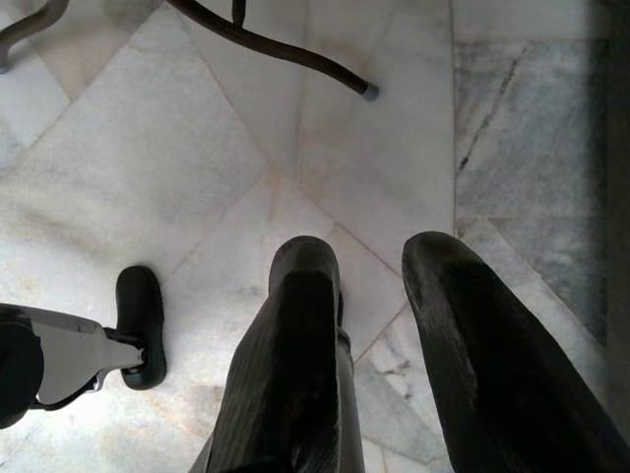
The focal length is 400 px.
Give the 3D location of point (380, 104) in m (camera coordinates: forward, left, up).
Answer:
(0.647, -0.107, 0.212)

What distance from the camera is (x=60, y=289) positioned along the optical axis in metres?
0.656

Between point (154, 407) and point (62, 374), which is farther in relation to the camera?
point (154, 407)

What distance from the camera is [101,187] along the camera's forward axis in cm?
65.8

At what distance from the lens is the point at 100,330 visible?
1.560 feet

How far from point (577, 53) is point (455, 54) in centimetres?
19.9

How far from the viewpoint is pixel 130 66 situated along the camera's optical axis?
660 mm

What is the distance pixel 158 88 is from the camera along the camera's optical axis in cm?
65.7

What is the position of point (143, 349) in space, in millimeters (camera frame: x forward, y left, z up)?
(588, 255, -170)

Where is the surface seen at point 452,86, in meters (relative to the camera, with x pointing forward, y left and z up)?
(0.647, -0.225, 0.243)

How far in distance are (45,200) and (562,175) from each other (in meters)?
0.856

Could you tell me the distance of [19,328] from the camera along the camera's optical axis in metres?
0.331

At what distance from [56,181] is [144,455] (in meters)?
0.474

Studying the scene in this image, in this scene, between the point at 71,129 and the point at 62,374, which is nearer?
the point at 62,374

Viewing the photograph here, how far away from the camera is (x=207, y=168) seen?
652 mm

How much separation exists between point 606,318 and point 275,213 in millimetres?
562

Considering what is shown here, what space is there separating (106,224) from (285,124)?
13.36 inches

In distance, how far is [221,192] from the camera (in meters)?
0.651

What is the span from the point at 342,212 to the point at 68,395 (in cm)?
43.1

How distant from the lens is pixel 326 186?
2.120 ft
